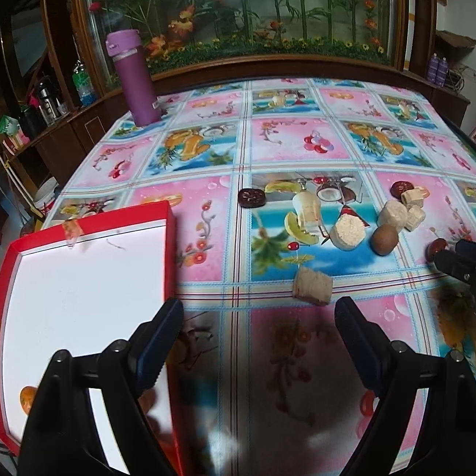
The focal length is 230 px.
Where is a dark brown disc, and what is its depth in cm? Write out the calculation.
Pixel: (251, 198)
Edge pixels: (237, 198), (266, 198)
Size in pixels = 266 - 237 = 29 px
Actual size ≈ 2.6 cm
Depth = focal length × actual size / size in pixels = 230 × 2.6 / 29 = 20.6 cm
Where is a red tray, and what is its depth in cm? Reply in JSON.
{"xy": [171, 253], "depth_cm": 16.9}
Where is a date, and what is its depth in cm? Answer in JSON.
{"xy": [436, 246], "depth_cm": 15.5}
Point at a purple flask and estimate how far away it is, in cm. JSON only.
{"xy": [134, 77], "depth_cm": 28.9}
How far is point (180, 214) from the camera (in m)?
0.214
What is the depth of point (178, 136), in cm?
31.8
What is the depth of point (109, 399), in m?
0.044
